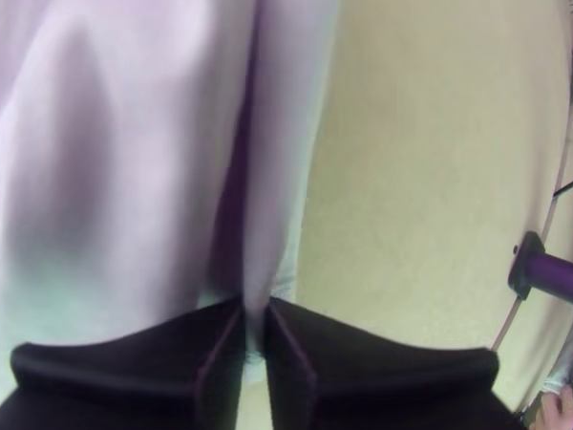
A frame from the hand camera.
Question: What's the depth of the surface at column 325, row 103 in this frame? Roughly is fine. Reply in plain English.
Answer: Approximately 5in.

Question: Which has the lower depth value, the surface at column 290, row 325 or the surface at column 44, row 400? Reply in plain English.
Answer: The nearer one is the surface at column 44, row 400.

Question: At what distance from the camera does the surface at column 398, row 199 appear? Roughly is fine. Reply in plain English.
Answer: That's 5in.

Question: How far does the surface at column 270, row 146 lie from the point of view of this shot? Roughly is fine. Reply in plain English.
Answer: It's 4in away.

Question: Let me know the depth of the surface at column 149, row 259. Roughly is fine. Reply in plain English.
Answer: Roughly 4in from the viewpoint.

Question: The surface at column 6, row 138 — depth? Roughly is fine. Reply in plain English.
Answer: That's 3in.

